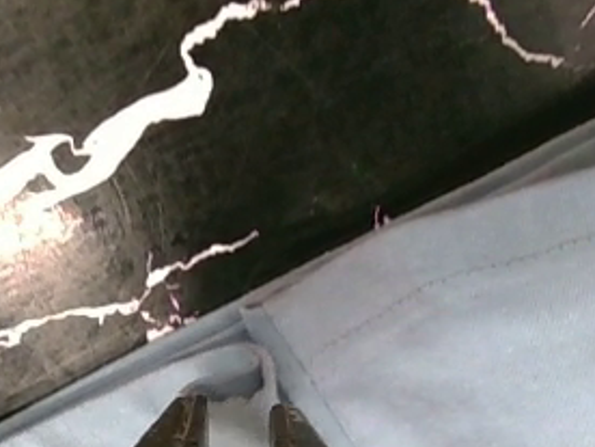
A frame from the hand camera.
I'm checking: pixel 317,35 further than 3 inches from the camera? Yes or no? Answer: yes
I want to know how far pixel 253,143 is from the camera. Answer: roughly 6.6 inches
Estimate the camera's range to pixel 496,342. Answer: roughly 7.2 inches
How far away from the viewer does pixel 244,22 sit? Answer: roughly 6.3 inches
If you measured straight from pixel 317,35 to pixel 320,374 with a ruler, what would you get? Answer: roughly 2.8 inches
Measure the straight-line distance from pixel 475,18 to pixel 244,22. Answer: roughly 1.7 inches
